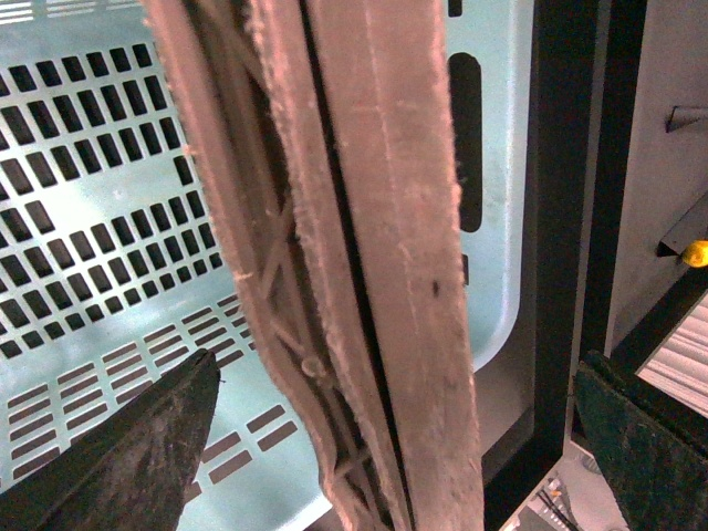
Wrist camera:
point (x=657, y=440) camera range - 0.07 m
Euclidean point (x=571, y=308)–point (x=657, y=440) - 0.65 m
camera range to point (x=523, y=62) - 0.23 m
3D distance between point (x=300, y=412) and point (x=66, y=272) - 0.28 m
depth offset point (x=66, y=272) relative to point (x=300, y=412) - 0.21 m
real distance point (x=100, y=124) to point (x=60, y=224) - 0.07 m
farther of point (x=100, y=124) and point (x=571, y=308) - point (x=571, y=308)
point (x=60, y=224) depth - 0.28 m
